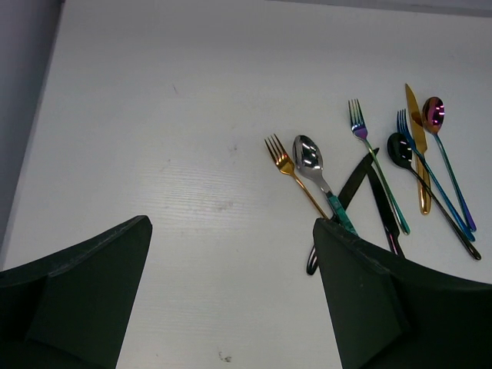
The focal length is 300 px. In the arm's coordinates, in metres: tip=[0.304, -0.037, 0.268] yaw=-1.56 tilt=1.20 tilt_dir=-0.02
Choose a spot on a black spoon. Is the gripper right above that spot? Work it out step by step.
Black spoon: at (398, 147)
Where the gripper would land: (223, 263)
Offset right in the image: about 0.247 m
Offset up in the image: about 0.161 m
Image right, in the arm's axes = (cos(yaw), sin(yaw)) = (cos(-1.56), sin(-1.56)) = (0.011, -1.000)
Image up, in the arm's axes = (-sin(yaw), cos(yaw)) = (1.000, 0.011)
Move = offset right * image right + offset up * image up = 0.247 * (0.011, -1.000) + 0.161 * (1.000, 0.011) = (0.164, -0.245) m
Goal = tip + move = (0.304, -0.037) + (0.164, -0.245) = (0.468, -0.282) m
Length of the move = sqrt(0.164^2 + (-0.245)^2) = 0.295 m
Lined up (within 0.02 m)? 0.295 >= 0.02, so no
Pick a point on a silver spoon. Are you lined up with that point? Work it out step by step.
Silver spoon: at (308, 159)
Where the gripper would land: (223, 263)
Offset right in the image: about 0.114 m
Offset up in the image: about 0.139 m
Image right, in the arm's axes = (cos(yaw), sin(yaw)) = (cos(-1.56), sin(-1.56)) = (0.011, -1.000)
Image up, in the arm's axes = (-sin(yaw), cos(yaw)) = (1.000, 0.011)
Move = offset right * image right + offset up * image up = 0.114 * (0.011, -1.000) + 0.139 * (1.000, 0.011) = (0.140, -0.112) m
Goal = tip + move = (0.304, -0.037) + (0.140, -0.112) = (0.444, -0.149) m
Length of the move = sqrt(0.140^2 + (-0.112)^2) = 0.179 m
Lined up (within 0.02 m)? 0.179 >= 0.02, so no
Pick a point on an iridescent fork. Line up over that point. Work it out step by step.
Iridescent fork: at (357, 123)
Where the gripper would land: (223, 263)
Offset right in the image: about 0.197 m
Offset up in the image: about 0.206 m
Image right, in the arm's axes = (cos(yaw), sin(yaw)) = (cos(-1.56), sin(-1.56)) = (0.011, -1.000)
Image up, in the arm's axes = (-sin(yaw), cos(yaw)) = (1.000, 0.011)
Move = offset right * image right + offset up * image up = 0.197 * (0.011, -1.000) + 0.206 * (1.000, 0.011) = (0.208, -0.195) m
Goal = tip + move = (0.304, -0.037) + (0.208, -0.195) = (0.512, -0.232) m
Length of the move = sqrt(0.208^2 + (-0.195)^2) = 0.285 m
Lined up before moving (within 0.02 m)? 0.285 >= 0.02, so no
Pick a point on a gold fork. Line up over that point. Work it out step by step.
Gold fork: at (284, 163)
Where the gripper would land: (223, 263)
Offset right in the image: about 0.084 m
Offset up in the image: about 0.139 m
Image right, in the arm's axes = (cos(yaw), sin(yaw)) = (cos(-1.56), sin(-1.56)) = (0.011, -1.000)
Image up, in the arm's axes = (-sin(yaw), cos(yaw)) = (1.000, 0.011)
Move = offset right * image right + offset up * image up = 0.084 * (0.011, -1.000) + 0.139 * (1.000, 0.011) = (0.140, -0.082) m
Goal = tip + move = (0.304, -0.037) + (0.140, -0.082) = (0.444, -0.119) m
Length of the move = sqrt(0.140^2 + (-0.082)^2) = 0.162 m
Lined up before moving (within 0.02 m)? 0.162 >= 0.02, so no
